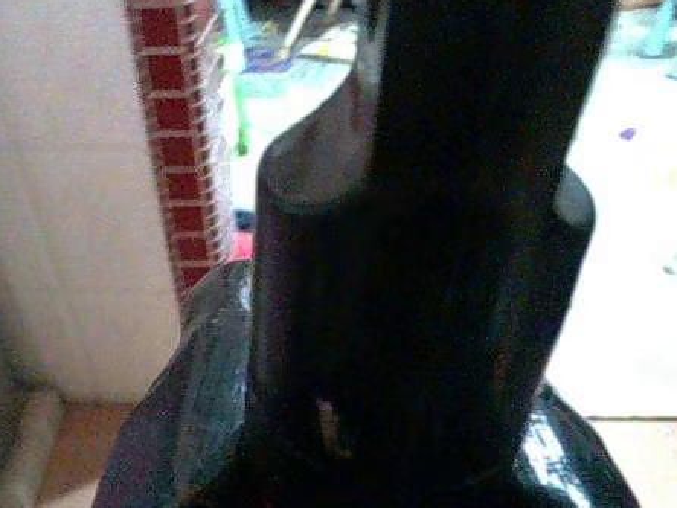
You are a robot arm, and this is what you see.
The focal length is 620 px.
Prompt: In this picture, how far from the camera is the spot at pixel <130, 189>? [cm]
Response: Approximately 80.6 cm

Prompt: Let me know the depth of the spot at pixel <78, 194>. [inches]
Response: Approximately 32.0 in

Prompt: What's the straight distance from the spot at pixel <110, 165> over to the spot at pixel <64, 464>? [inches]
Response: Approximately 19.7 in

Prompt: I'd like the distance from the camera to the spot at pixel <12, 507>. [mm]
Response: Approximately 869 mm

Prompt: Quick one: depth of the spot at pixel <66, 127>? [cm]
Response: Approximately 75.4 cm

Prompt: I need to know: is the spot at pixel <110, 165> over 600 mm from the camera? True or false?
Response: True

